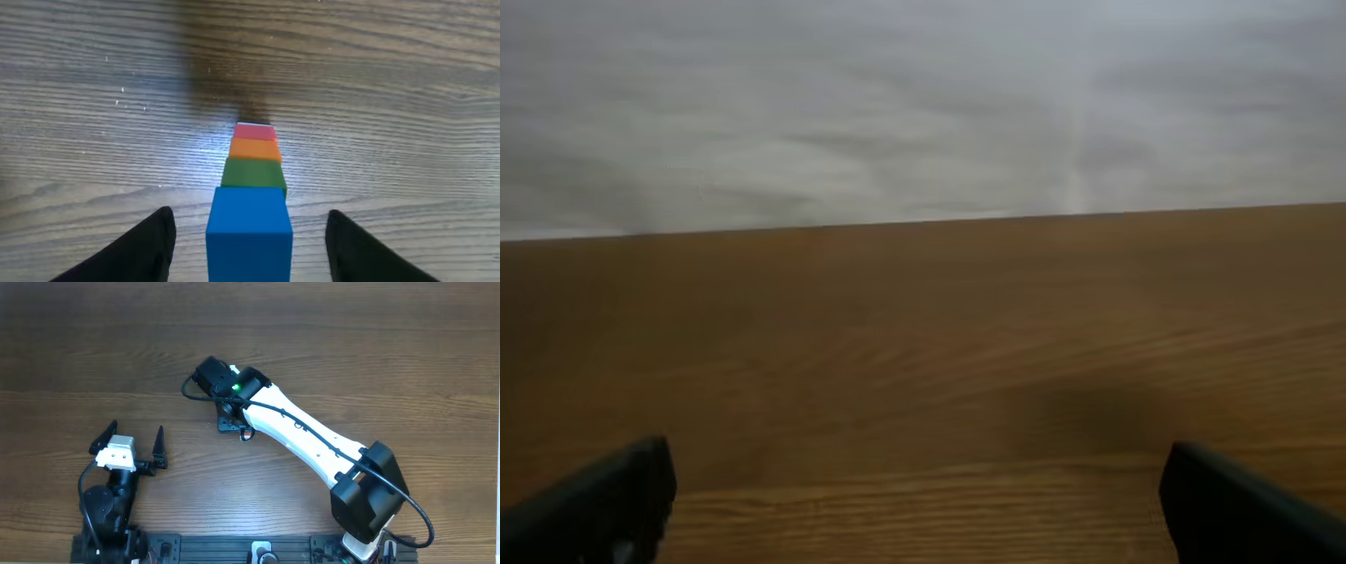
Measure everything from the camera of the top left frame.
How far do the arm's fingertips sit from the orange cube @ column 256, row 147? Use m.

0.043

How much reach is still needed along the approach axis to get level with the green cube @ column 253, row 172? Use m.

0.017

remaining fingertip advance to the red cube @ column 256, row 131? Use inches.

2.7

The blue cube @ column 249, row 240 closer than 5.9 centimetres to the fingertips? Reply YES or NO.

YES

